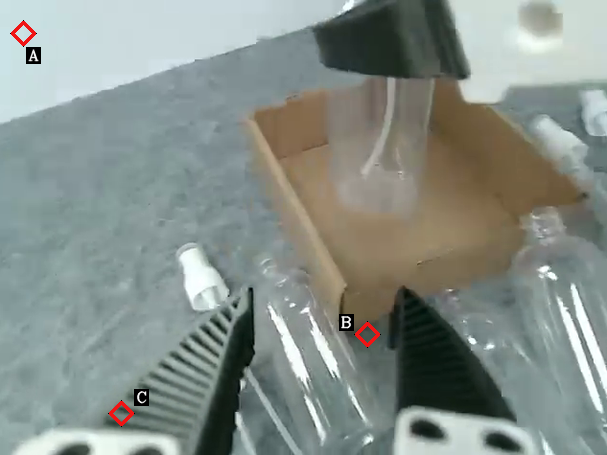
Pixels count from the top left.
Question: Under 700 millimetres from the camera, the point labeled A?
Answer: yes

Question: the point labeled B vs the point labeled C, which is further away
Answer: the point labeled B

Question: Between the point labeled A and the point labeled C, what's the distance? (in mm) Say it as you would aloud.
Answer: five hundred five millimetres

